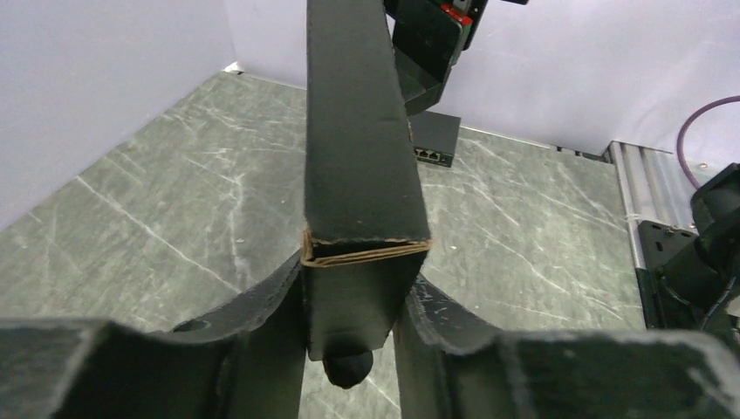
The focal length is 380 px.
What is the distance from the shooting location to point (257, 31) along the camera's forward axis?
69.8 cm

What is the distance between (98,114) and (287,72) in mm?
343

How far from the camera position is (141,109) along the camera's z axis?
57.0cm

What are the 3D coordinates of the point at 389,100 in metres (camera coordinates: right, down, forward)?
(0.005, -0.027, 0.093)

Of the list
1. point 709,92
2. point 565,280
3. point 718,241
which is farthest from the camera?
point 709,92

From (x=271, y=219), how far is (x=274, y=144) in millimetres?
152

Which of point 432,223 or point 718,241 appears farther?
point 432,223

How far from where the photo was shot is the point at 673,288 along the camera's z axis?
0.406 metres

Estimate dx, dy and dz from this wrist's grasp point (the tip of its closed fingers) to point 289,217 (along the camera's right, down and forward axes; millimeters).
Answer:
(-93, -10, 318)

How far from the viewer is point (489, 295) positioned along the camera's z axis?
40.9cm

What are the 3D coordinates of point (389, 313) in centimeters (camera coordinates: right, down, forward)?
(0.5, 2.7, 10.0)

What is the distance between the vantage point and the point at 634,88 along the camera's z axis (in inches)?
22.19

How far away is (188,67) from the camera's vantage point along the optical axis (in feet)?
2.101

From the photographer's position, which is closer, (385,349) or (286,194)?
(385,349)

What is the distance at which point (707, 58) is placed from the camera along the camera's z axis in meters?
0.512

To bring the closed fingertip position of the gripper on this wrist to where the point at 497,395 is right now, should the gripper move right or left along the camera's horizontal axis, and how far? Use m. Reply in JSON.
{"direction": "right", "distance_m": 0.017}

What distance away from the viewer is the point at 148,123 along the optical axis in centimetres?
58.2

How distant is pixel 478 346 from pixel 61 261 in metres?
0.504

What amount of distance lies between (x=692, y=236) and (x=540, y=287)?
23.4cm

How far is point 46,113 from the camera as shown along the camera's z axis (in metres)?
0.444

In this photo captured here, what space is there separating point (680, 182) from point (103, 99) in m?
0.839

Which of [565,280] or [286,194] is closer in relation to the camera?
[565,280]

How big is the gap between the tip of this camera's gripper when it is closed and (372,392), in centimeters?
23.2

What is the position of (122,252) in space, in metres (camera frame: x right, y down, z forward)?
(-0.275, 0.045, 0.416)

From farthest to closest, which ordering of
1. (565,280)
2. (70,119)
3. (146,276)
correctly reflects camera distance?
(70,119)
(565,280)
(146,276)

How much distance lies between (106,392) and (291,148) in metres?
0.550

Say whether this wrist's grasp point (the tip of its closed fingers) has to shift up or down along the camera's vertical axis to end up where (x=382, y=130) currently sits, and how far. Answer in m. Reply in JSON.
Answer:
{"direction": "up", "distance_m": 0.036}
